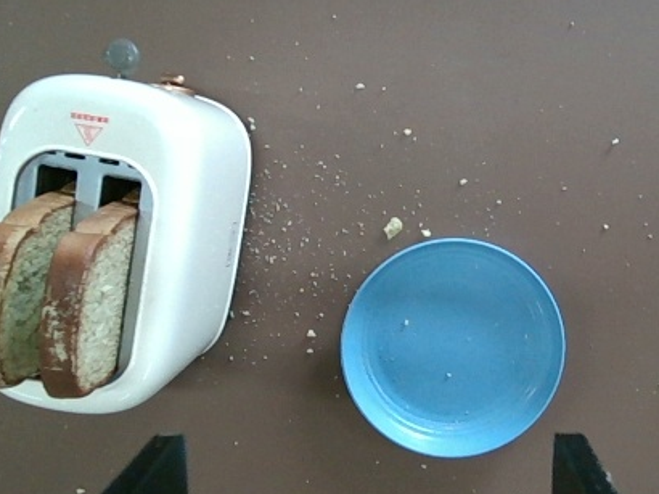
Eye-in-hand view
Query: Turn this photo upside down. Is the gripper then to the left or right of the white toaster?
Result: Left.
Query: For the white toaster to come early in a sideways sweep across the picture, which side should the sweep start on, right or left?
Result: Left.
